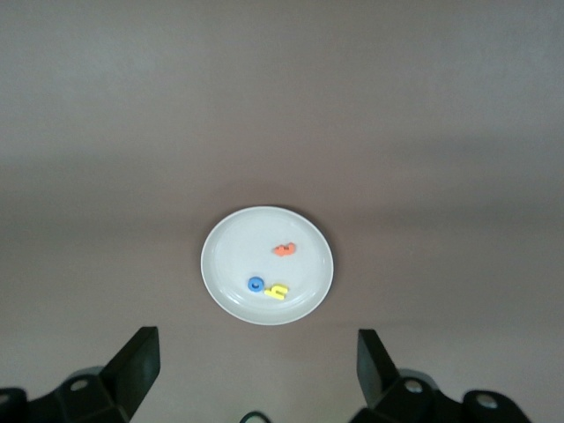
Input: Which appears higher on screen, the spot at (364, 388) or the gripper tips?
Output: the gripper tips
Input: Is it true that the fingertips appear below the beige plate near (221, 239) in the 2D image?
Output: yes
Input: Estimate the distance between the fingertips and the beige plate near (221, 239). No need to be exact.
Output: 0.36 metres
